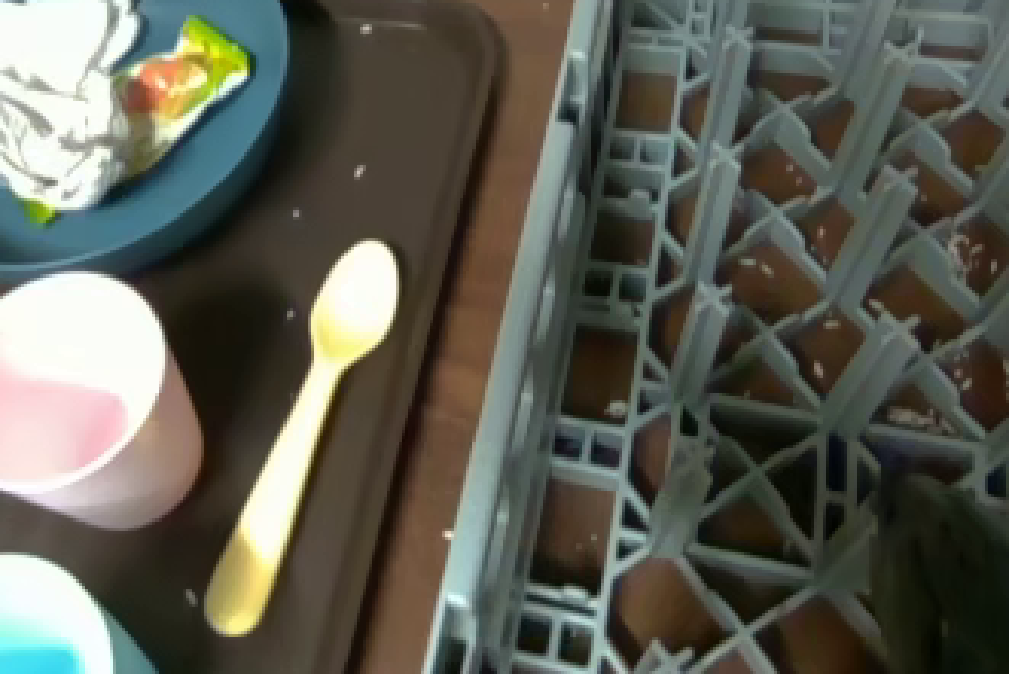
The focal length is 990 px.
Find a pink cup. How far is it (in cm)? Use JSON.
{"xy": [68, 428], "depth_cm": 36.3}
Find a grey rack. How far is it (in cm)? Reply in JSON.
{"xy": [937, 236], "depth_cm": 38.2}
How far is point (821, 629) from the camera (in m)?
0.319
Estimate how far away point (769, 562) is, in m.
0.325
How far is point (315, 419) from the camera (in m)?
0.379
